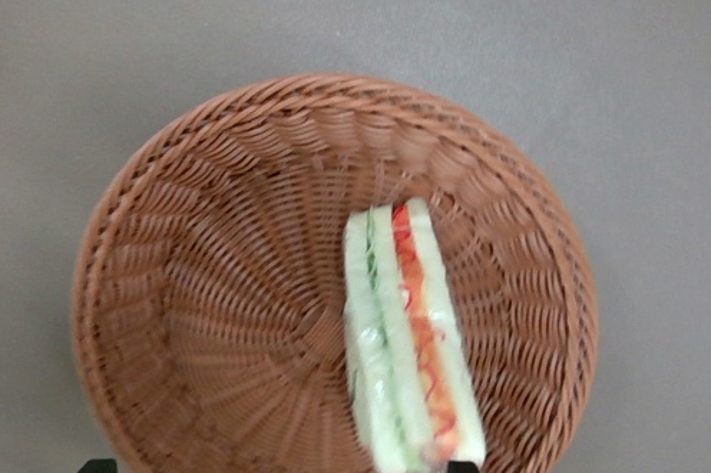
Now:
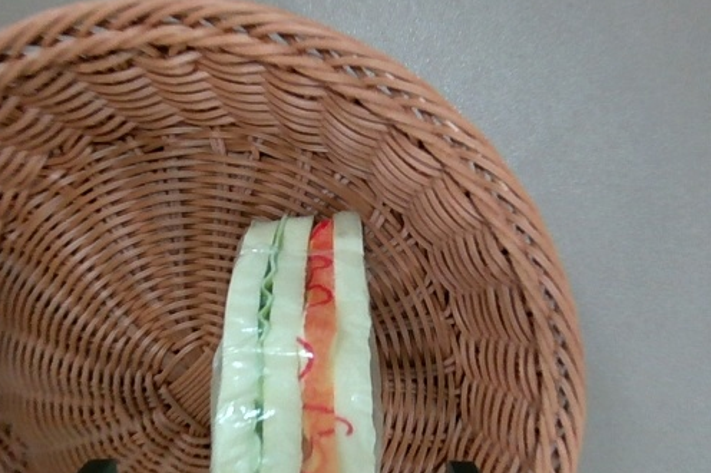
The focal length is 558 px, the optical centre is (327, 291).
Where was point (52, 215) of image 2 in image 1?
[205, 230]
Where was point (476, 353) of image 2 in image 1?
[517, 283]
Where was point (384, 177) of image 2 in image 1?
[439, 171]
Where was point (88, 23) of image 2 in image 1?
[240, 102]
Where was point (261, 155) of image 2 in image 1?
[349, 167]
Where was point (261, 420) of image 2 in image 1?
[386, 337]
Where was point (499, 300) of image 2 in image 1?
[528, 242]
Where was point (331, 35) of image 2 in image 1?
[398, 87]
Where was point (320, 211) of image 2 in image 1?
[395, 200]
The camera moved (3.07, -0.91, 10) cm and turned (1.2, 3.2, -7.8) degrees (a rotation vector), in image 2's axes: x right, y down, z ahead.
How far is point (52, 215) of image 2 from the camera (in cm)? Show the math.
Match in image 1: (205, 230)
Lens distortion: small
With the camera's turn undone = (205, 230) rotated by (-1.2, -3.2, 7.8) degrees = (181, 223)
Disparity in x = 181 - 52 = 129 px
Pixels from centre = 181 - 327 = -146 px
Depth = (focal length · move right - pixels from centre · move ahead) / disparity = (558 · 3.07 - (-146) · 10) / 129 = (1713.06 - (-1460)) / 129 = 3173.06 / 129 = 24.6 cm
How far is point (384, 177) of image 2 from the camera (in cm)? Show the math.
Match in image 1: (439, 171)
Lens distortion: small
With the camera's turn undone = (439, 171) rotated by (-1.2, -3.2, 7.8) degrees = (421, 198)
Disparity in x = 421 - 384 = 37 px
Pixels from centre = 421 - 327 = 94 px
Depth = (focal length · move right - pixels from centre · move ahead) / disparity = (558 · 3.07 - 94 · 10) / 37 = (1713.06 - 940) / 37 = 773.06 / 37 = 20.9 cm
